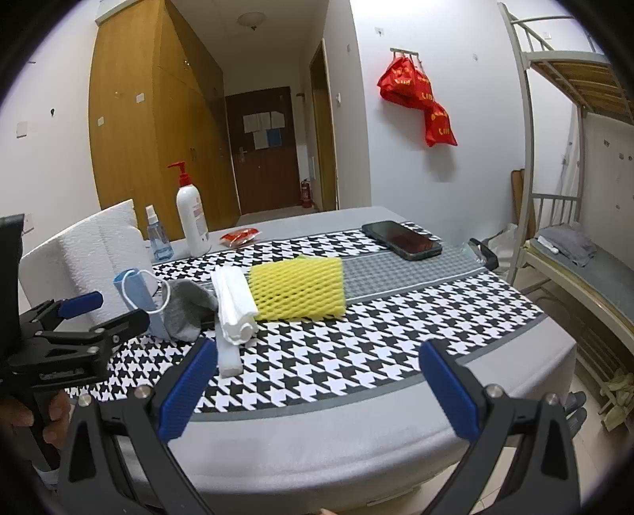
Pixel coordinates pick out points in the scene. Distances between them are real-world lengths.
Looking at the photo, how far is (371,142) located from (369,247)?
1.10 m

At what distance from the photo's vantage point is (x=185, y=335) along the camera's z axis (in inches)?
9.16

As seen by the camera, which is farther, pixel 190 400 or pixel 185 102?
pixel 185 102

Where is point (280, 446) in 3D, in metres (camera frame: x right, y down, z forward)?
(-0.026, 0.124, 0.136)

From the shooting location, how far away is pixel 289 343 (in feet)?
0.76

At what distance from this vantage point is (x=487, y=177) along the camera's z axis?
56.54 inches

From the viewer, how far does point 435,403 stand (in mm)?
150

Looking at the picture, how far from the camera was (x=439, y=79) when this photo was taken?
1.07 m

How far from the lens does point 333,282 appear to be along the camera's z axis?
262mm

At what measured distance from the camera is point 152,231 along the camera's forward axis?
44.3 cm

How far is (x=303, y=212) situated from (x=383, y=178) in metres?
2.21

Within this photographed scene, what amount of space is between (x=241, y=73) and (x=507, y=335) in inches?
171.10

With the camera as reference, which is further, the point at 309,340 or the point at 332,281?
the point at 332,281

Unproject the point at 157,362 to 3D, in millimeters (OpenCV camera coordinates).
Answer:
(-175, 101, 210)

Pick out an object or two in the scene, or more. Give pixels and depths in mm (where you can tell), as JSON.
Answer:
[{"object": "dark phone", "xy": [404, 240], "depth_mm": 398}, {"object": "red packet", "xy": [240, 238], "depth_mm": 470}, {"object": "bunk bed", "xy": [611, 283]}, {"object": "mask", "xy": [135, 285], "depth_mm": 199}, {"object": "small spray bottle", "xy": [157, 234], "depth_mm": 451}, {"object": "white pump bottle", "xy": [192, 222], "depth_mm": 426}]

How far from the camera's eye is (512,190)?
1508 mm

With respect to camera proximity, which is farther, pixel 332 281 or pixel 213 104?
pixel 213 104

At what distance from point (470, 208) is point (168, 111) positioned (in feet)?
7.64
